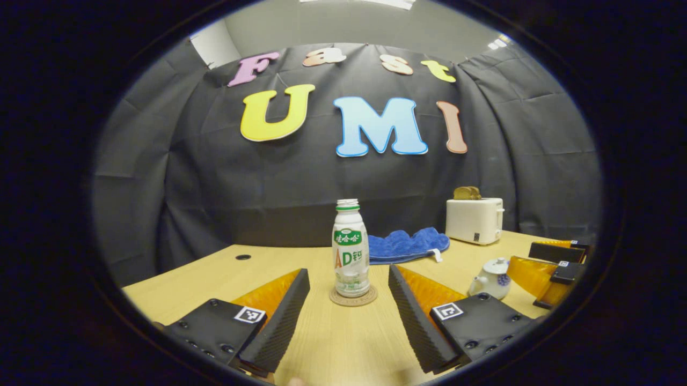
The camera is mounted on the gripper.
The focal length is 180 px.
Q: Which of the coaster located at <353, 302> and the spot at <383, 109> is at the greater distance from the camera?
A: The spot at <383, 109>
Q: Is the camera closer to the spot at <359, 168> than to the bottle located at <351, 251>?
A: No
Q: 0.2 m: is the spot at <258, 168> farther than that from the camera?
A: Yes
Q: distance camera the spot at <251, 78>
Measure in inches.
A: 20.9 in
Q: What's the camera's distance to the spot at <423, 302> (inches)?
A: 2.7 in
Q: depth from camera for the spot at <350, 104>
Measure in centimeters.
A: 56.4 cm
